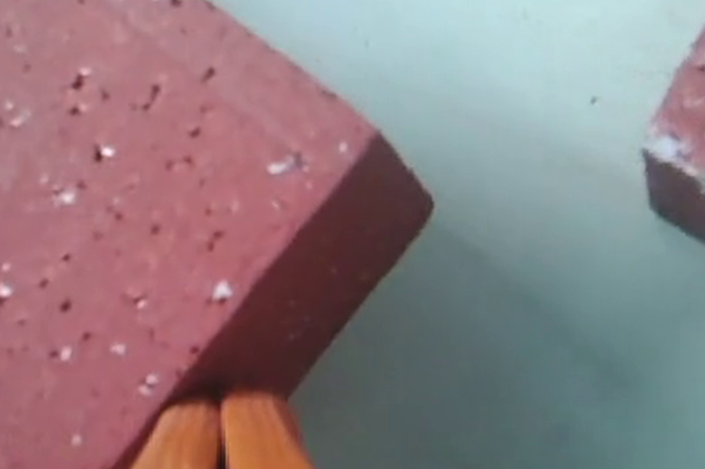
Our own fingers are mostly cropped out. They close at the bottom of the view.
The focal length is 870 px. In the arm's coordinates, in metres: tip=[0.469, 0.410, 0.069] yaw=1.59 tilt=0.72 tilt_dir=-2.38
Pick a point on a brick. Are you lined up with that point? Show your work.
Brick: at (0, 198)
Where the gripper would land if it went straight down: (403, 424)
Gap right in the picture ≈ -0.034 m
Gap up in the picture ≈ 0.038 m
Picture right, in the arm's axes = (cos(yaw), sin(yaw)) = (cos(1.59), sin(1.59)) = (-0.019, 1.000)
Picture up, in the arm's axes = (-sin(yaw), cos(yaw)) = (-1.000, -0.019)
Move = gap right · picture right + gap up · picture up = -0.034 · (-0.019, 1.000) + 0.038 · (-1.000, -0.019) = (-0.037, -0.035) m
Goal = tip + move = (0.469, 0.410) + (-0.037, -0.035) = (0.432, 0.375) m
Distance to move = √((-0.037)² + (-0.035)²) = 0.051 m
Lined up (within 0.02 m)? 0.051 ≥ 0.02, so no
